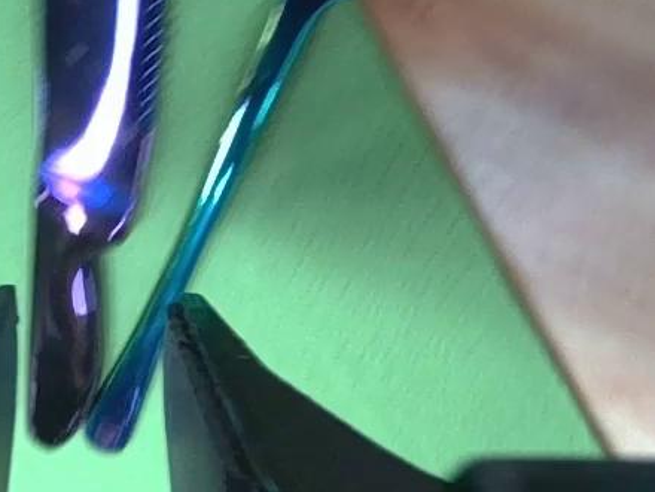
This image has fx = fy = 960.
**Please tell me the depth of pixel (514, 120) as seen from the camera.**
5.0 inches.

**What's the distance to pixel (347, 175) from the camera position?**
5.7 inches.

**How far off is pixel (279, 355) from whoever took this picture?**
7.3 inches.

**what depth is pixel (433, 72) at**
5.0 inches.

